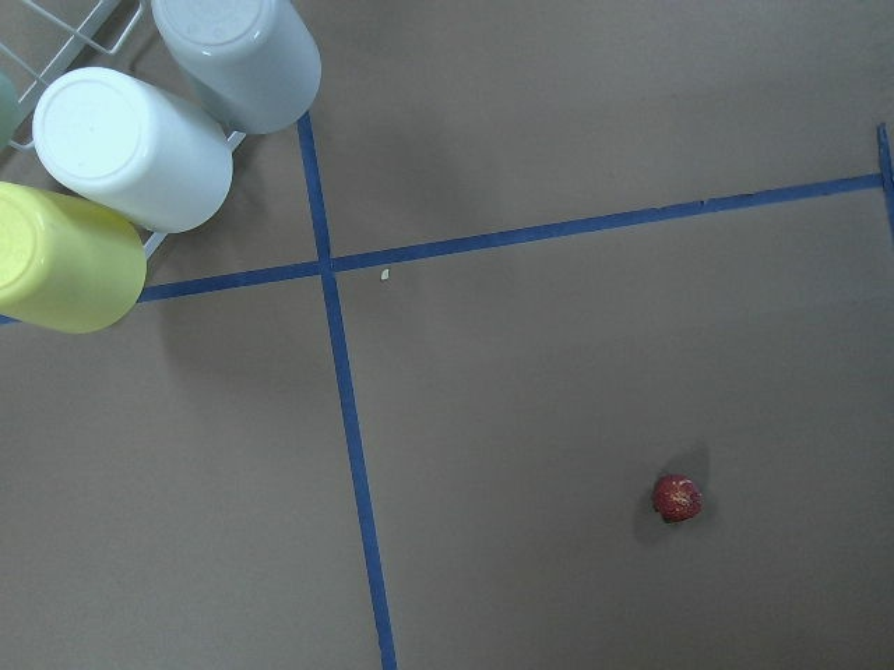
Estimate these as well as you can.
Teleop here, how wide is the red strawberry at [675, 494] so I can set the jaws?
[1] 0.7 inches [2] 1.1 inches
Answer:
2
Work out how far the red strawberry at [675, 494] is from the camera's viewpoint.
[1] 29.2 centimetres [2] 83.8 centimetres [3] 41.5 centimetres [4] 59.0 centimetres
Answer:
3
